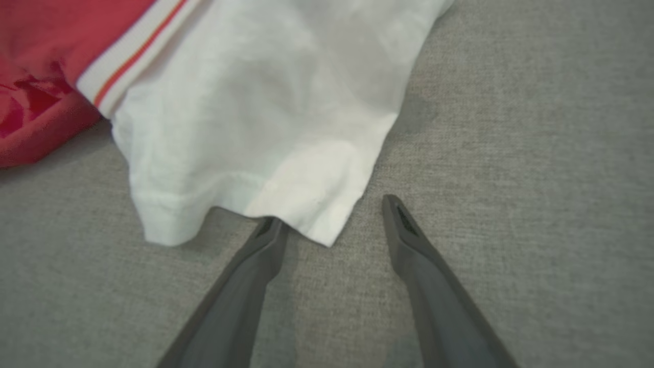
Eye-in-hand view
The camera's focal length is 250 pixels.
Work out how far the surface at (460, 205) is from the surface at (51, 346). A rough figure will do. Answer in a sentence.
A string stretched from the surface at (460, 205) to the surface at (51, 346) would measure 17 centimeters.

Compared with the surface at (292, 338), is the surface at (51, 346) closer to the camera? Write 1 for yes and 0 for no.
0

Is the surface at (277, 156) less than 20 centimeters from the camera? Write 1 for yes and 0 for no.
1

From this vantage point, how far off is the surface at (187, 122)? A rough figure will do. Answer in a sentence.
The camera is separated from the surface at (187, 122) by 8 centimeters.

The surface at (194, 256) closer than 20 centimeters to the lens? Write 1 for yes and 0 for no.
1

